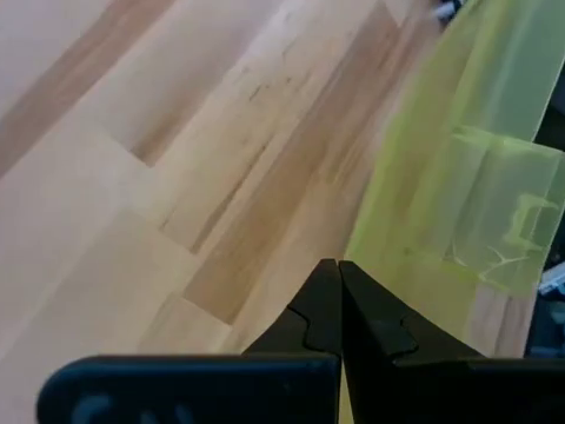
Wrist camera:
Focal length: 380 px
Is the point at x=376, y=291 nearer to the camera than the point at x=240, y=68, or the other way round? That's the point at x=376, y=291.
Distance of the point at x=252, y=213 from the lens? Roughly 9.2 inches from the viewpoint.
Depth comparison between the point at x=359, y=165 and the point at x=443, y=353: which is farther? the point at x=359, y=165
What's the distance to the point at x=88, y=284 from the camera position? The point at x=88, y=284 sits about 7.0 inches away.
What's the camera depth reading for the point at x=70, y=226? Maybe 6.8 inches.
Calculate the distance from the point at x=376, y=291 to the point at x=70, y=226. Best guess: 5.7 inches.
